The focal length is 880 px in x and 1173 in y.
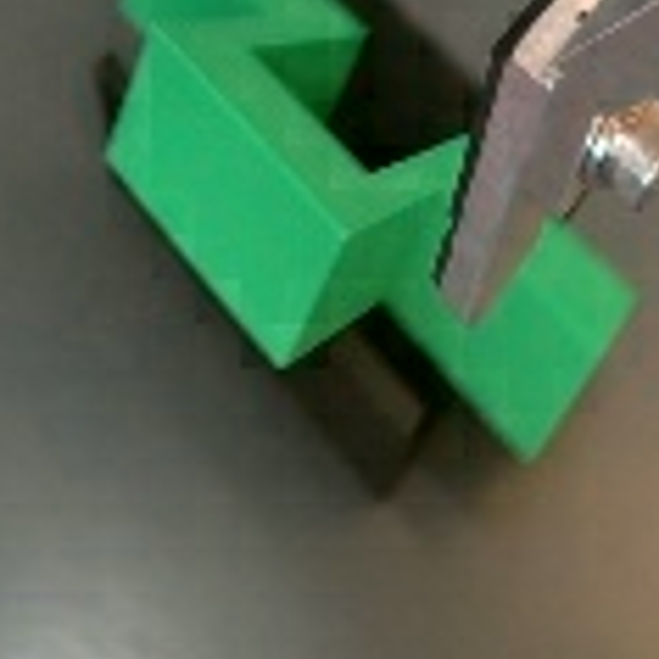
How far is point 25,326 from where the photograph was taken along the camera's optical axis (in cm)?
27.2

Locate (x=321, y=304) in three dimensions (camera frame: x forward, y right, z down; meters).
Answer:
(0.197, -0.002, -0.004)

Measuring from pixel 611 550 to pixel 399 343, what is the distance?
2.95 inches

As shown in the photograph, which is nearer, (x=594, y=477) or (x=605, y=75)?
(x=605, y=75)

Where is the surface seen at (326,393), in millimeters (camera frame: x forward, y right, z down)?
(248, -1, 13)

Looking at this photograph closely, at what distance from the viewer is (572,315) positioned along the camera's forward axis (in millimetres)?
225

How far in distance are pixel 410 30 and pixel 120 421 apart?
0.420 ft

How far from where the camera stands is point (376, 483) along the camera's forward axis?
260 mm

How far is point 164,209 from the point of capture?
0.207 meters

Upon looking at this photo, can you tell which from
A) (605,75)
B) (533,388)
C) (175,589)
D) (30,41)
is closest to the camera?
(605,75)

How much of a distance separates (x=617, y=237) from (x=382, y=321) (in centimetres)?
8.4

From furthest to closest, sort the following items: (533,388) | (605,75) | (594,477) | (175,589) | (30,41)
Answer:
(30,41)
(594,477)
(175,589)
(533,388)
(605,75)

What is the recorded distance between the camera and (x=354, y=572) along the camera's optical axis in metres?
0.259

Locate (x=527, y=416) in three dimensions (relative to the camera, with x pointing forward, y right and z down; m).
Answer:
(0.233, 0.050, 0.016)

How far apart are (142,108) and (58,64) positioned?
0.118m

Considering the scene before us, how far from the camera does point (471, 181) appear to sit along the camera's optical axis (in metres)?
0.118

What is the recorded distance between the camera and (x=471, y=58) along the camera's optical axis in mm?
318

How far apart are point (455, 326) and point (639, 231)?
0.098 meters

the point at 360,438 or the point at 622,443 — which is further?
the point at 622,443

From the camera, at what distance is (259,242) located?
196 mm

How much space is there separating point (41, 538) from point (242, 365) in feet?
0.236

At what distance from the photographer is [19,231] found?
0.282m
